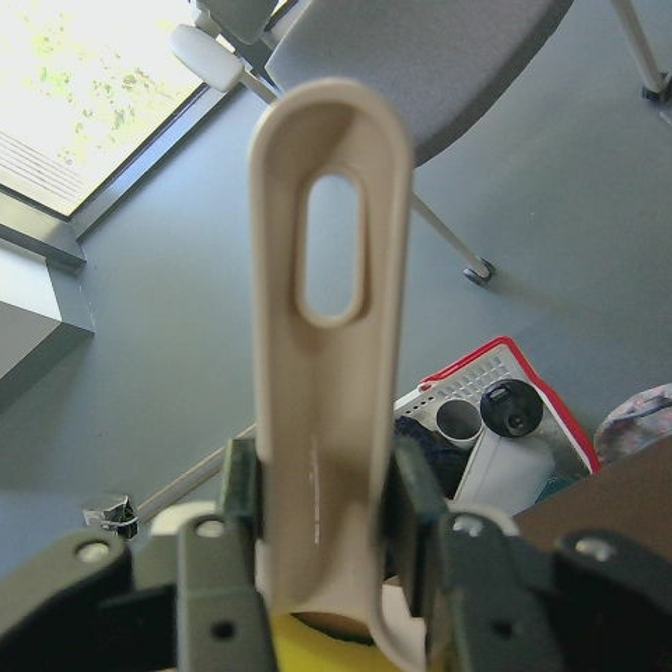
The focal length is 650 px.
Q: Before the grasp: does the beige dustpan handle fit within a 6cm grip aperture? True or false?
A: True
